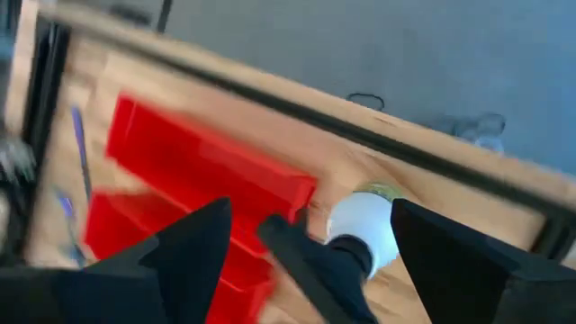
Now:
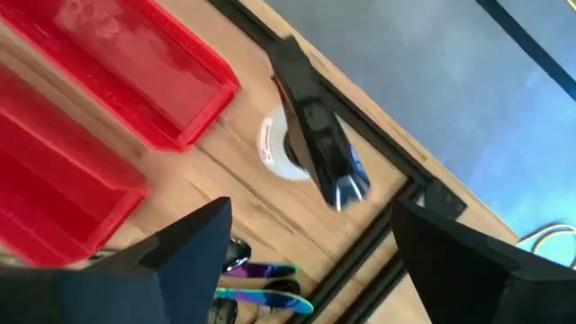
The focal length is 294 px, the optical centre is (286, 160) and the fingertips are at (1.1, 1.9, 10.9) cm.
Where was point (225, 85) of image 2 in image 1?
[302, 185]
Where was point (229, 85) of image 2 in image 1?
[306, 183]
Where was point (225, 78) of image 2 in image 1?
[299, 181]
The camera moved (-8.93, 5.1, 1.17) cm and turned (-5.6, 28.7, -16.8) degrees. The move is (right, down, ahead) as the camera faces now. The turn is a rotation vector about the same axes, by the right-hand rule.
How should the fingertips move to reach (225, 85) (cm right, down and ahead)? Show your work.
In image 1: (302, 185)
Lens distortion: small
Corrected for the turn = (302, 185) rotated by (5.6, -28.7, 16.8) degrees = (143, 138)
Disparity in x = 143 − 225 = -82 px
Pixels from centre = 143 − 286 = -143 px
Depth = (focal length × move right − pixels from centre × move ahead) / disparity = (294 × (-8.93) − (-143) × 1.17) / (-82) = (-2625.42 − (-167.31)) / (-82) = -2458.11 / (-82) = 30.0 cm
Right of the camera = (x − centre x) × depth / focal length = (225 − 286) × 30.0 / 294 = -6.2 cm
Down from the camera = (y − centre y) × depth / focal length = (85 − 160) × 30.0 / 294 = -7.7 cm
From the fingertips = (right, down, depth) − fingertips = (-6.2, -7.7, 30.0) − (1.1, 1.9, 10.9) = (-7.3, -9.6, 19.1) cm
If I closed now, would that point be between the fingertips? no
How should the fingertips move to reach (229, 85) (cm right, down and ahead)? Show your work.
In image 1: (306, 183)
Lens distortion: small
Corrected for the turn = (306, 183) rotated by (5.6, -28.7, 16.8) degrees = (148, 137)
Disparity in x = 148 − 229 = -81 px
Pixels from centre = 148 − 286 = -138 px
Depth = (focal length × move right − pixels from centre × move ahead) / disparity = (294 × (-8.93) − (-138) × 1.17) / (-81) = (-2625.42 − (-161.46)) / (-81) = -2463.96 / (-81) = 30.4 cm
Right of the camera = (x − centre x) × depth / focal length = (229 − 286) × 30.4 / 294 = -5.9 cm
Down from the camera = (y − centre y) × depth / focal length = (85 − 160) × 30.4 / 294 = -7.8 cm
From the fingertips = (right, down, depth) − fingertips = (-5.9, -7.8, 30.4) − (1.1, 1.9, 10.9) = (-7.0, -9.7, 19.5) cm
If I closed now, would that point be between the fingertips? no
